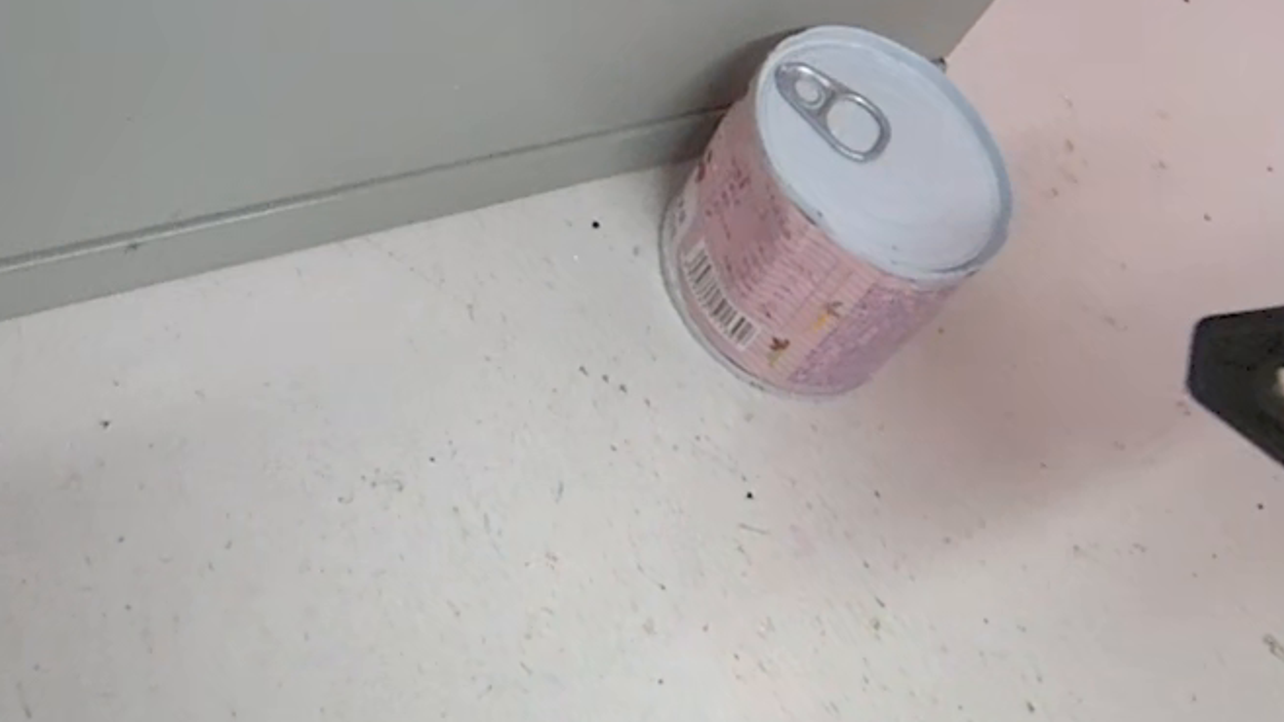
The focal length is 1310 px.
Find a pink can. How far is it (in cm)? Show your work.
Location: (849, 188)
Edges: (697, 333), (953, 84)
Size in pixels = sqrt((953 - 697)^2 + (333 - 84)^2) = 357 px
Real size ≈ 9.4 cm
Depth = focal length * real size / size in pixels = 1310 * 9.4 / 357 = 34.5 cm
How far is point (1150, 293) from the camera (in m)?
0.44
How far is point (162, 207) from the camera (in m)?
0.29
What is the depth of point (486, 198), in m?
0.36
